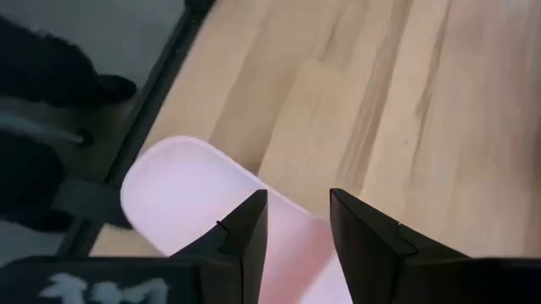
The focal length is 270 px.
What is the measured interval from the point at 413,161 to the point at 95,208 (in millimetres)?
279

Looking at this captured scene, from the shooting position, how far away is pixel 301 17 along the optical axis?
0.267 meters

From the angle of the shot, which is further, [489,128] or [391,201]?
[489,128]

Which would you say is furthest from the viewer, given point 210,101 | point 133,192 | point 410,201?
point 410,201

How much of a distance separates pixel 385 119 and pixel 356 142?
0.042 metres

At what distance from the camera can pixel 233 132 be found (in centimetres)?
23.4

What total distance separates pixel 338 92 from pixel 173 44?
0.156 meters

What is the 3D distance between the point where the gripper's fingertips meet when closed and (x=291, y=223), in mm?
118

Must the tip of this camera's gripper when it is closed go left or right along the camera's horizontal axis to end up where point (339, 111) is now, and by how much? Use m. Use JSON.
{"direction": "right", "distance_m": 0.053}

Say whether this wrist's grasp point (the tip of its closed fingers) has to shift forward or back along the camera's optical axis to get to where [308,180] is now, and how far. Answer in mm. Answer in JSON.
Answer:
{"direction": "forward", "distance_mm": 133}

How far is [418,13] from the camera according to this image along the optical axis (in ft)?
0.993

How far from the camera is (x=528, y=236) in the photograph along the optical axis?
0.284m

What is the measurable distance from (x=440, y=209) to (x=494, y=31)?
0.758 feet

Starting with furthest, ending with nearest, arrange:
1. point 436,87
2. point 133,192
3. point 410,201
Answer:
point 436,87 > point 410,201 > point 133,192

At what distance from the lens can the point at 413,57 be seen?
0.291 m

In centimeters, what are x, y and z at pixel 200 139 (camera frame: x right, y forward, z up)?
(-5.9, 22.6, 1.1)

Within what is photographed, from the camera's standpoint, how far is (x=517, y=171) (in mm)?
296

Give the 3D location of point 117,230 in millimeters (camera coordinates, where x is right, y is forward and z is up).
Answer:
(-115, 204, -58)

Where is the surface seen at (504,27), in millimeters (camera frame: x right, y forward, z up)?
(281, 329, 153)

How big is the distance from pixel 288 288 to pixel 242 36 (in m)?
0.220

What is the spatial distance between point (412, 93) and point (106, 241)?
307 mm

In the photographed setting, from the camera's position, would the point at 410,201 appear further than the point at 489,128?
No

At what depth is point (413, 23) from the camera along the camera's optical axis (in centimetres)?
29.9

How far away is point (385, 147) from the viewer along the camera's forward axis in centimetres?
26.5

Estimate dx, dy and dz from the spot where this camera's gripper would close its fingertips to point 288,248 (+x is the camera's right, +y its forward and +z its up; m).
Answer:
(0.003, 0.111, -0.058)

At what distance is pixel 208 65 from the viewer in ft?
0.780

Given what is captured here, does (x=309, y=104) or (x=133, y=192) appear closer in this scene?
(x=133, y=192)
